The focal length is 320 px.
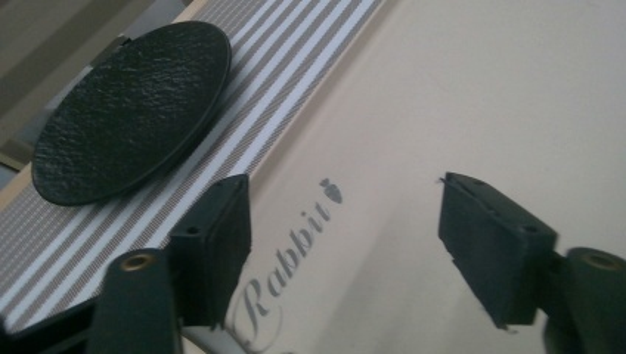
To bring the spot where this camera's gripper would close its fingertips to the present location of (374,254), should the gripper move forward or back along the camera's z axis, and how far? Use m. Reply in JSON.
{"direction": "forward", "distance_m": 0.050}

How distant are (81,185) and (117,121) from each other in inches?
2.92

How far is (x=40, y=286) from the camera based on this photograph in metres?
0.236

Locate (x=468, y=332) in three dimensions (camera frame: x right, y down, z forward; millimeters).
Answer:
(65, 66, 134)

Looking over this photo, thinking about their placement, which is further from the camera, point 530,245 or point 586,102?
point 586,102

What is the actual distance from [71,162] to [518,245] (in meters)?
0.334

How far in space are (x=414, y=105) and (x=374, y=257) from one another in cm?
10.1

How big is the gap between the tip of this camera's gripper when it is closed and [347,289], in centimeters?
6.7

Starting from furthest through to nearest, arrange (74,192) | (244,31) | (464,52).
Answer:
(244,31) > (74,192) > (464,52)

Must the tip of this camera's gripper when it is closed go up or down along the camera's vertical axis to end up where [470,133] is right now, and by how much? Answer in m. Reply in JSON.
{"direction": "up", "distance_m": 0.032}

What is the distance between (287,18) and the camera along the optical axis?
30.7 centimetres

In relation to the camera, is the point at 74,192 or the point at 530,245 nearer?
the point at 530,245

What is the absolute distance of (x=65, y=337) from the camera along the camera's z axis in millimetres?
61

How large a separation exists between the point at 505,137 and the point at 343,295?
0.395ft

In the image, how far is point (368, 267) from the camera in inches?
6.36

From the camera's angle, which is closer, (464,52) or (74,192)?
(464,52)

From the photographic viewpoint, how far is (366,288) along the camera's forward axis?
0.514ft

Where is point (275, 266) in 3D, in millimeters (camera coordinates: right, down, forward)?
(-21, 50, 179)

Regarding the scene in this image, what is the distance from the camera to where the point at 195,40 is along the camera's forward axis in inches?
12.13

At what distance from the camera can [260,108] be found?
25.3cm

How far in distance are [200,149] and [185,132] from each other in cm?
1.9

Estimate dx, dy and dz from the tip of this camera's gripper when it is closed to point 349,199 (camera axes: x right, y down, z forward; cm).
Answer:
(1.1, 0.6, 7.1)

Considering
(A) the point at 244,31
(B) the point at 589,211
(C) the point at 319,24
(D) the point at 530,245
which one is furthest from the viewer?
(A) the point at 244,31

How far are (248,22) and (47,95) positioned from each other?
1.204 m

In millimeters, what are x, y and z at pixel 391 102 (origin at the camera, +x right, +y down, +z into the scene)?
(51, -49, 210)

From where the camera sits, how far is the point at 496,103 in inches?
7.26

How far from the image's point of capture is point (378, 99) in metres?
0.215
